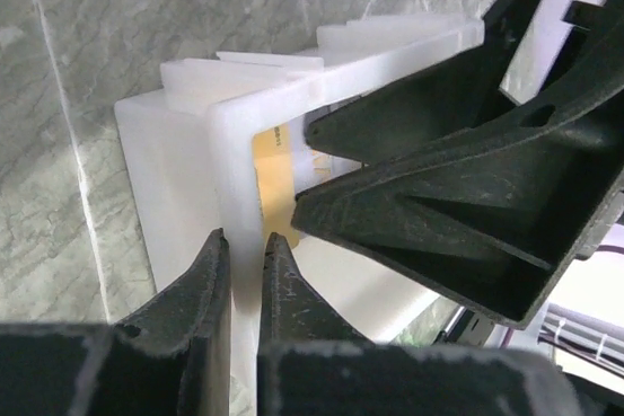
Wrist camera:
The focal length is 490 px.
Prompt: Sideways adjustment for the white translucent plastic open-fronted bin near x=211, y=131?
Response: 0.010 m left.

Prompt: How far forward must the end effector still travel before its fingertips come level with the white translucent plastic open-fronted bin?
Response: 0.007 m.

